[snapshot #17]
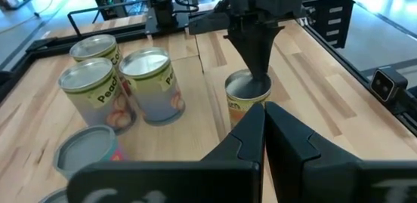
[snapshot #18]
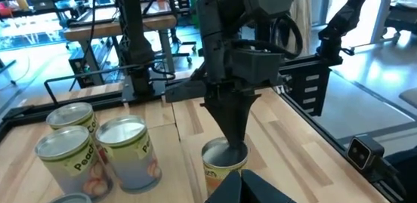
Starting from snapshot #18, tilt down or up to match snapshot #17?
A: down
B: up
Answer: A: down
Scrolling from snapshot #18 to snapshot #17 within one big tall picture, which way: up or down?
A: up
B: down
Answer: B: down
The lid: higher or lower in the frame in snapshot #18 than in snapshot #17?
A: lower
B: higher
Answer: A: lower
